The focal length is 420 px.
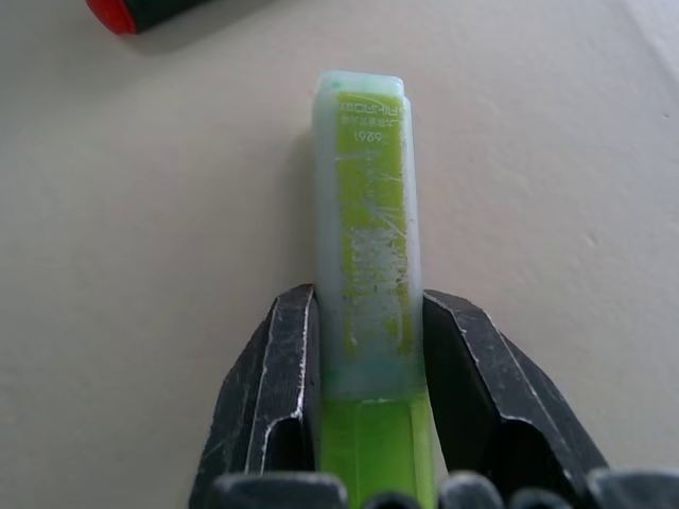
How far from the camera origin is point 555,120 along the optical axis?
0.136 metres

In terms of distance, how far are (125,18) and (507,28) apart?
0.401 ft

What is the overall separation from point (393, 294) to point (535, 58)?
108 millimetres

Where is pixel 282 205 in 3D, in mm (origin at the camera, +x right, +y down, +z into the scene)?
(-14, -13, 114)

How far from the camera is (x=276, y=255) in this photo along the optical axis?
0.110m

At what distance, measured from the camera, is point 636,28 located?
6.06 inches

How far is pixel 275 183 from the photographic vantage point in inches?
4.55

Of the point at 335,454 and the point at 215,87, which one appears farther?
the point at 215,87

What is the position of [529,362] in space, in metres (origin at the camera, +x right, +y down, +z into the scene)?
(0.032, 0.017, 0.068)

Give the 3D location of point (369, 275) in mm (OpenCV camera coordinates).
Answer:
(7, 4, 89)

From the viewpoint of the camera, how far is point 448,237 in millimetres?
117

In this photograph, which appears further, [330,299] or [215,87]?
[215,87]

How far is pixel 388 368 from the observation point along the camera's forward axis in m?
0.086

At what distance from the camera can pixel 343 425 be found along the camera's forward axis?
0.279ft

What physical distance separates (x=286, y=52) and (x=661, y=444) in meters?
0.153

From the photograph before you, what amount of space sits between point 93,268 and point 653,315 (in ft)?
0.501

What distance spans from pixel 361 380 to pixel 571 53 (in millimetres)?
138

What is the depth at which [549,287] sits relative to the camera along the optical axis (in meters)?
0.117

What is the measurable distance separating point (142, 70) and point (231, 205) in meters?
0.050

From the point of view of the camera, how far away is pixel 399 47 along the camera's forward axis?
0.445 feet
